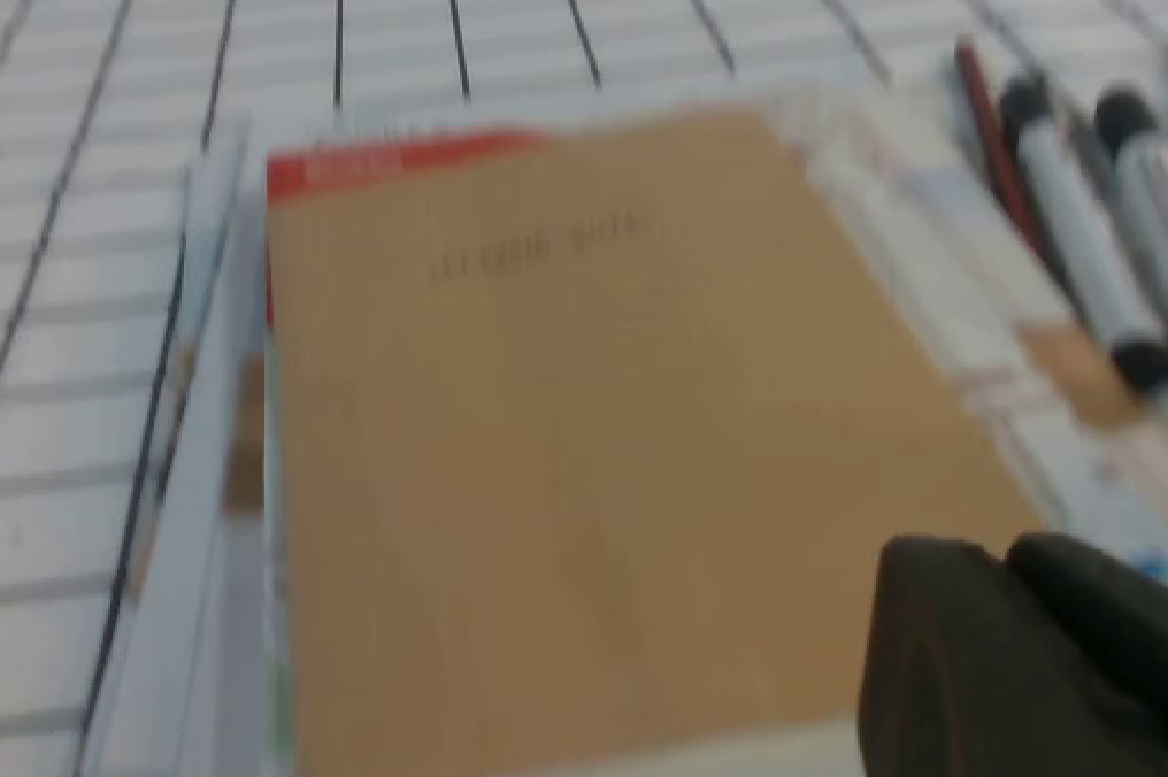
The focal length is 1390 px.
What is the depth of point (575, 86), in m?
0.504
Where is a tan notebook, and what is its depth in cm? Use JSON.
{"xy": [619, 421], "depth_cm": 29.6}
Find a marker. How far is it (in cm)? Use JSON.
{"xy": [1118, 316], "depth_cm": 33.8}
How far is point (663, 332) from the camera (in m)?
0.318
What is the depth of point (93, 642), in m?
0.307
